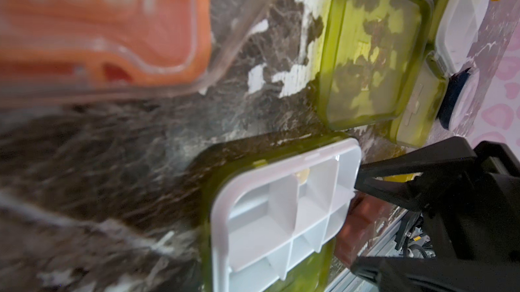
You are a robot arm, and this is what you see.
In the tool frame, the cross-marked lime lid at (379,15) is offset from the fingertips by 0.050 m right, 0.094 m up and 0.075 m forward.
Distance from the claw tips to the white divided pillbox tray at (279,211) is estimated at 0.024 m.
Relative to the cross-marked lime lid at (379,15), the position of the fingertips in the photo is lower.
